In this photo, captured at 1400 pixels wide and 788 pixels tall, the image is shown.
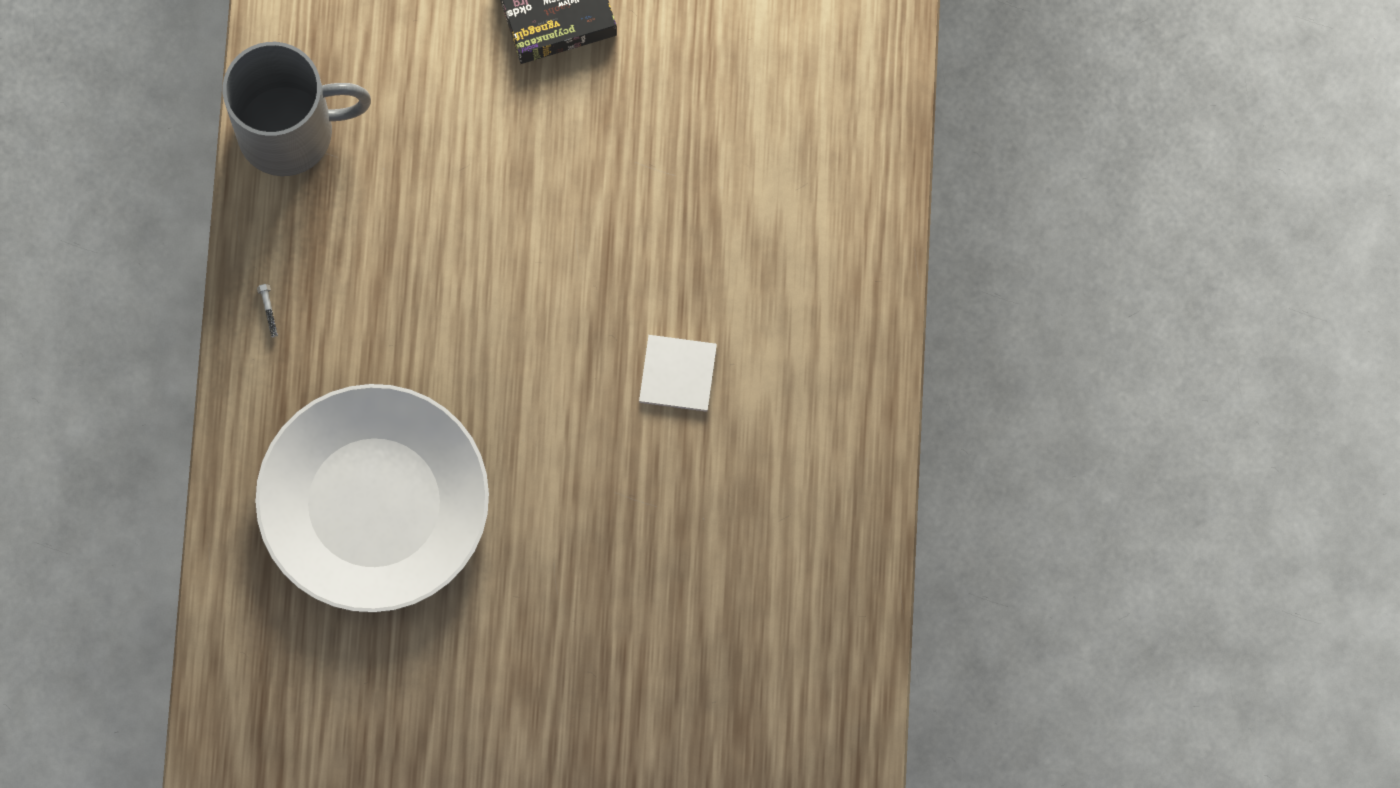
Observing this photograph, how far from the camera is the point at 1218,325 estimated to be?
415.8cm

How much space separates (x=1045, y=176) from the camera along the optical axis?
4.193m

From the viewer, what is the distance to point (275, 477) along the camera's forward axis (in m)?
3.375

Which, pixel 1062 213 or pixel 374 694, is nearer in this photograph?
pixel 374 694

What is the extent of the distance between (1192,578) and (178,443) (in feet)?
3.295

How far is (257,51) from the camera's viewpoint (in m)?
3.366

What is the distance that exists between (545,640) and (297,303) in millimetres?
347

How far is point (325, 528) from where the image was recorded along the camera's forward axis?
338.0 centimetres

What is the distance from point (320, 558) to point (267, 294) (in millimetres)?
225

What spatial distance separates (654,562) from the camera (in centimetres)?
338.0

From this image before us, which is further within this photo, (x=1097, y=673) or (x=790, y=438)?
(x=1097, y=673)

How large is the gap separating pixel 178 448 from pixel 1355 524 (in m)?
1.159

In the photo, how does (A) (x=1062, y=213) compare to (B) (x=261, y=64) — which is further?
(A) (x=1062, y=213)

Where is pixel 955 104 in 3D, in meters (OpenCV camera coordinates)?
(0.257, -0.291, 4.209)

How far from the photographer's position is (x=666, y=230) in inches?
135.62

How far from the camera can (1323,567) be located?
4102 millimetres

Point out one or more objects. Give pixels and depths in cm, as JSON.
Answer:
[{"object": "mug", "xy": [283, 108], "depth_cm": 346.2}, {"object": "tile", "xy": [677, 373], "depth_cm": 341.1}]

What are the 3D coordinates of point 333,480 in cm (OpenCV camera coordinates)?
(-29.7, 7.0, 338.9)
